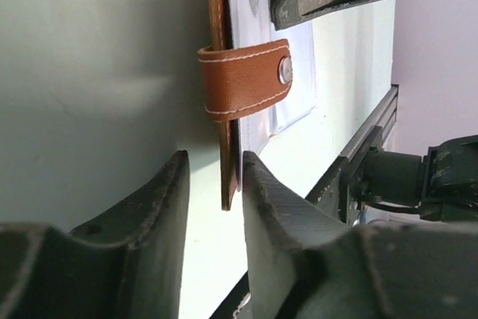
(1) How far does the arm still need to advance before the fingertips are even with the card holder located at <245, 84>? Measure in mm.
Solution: 14 mm.
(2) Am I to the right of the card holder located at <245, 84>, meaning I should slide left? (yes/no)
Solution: No.
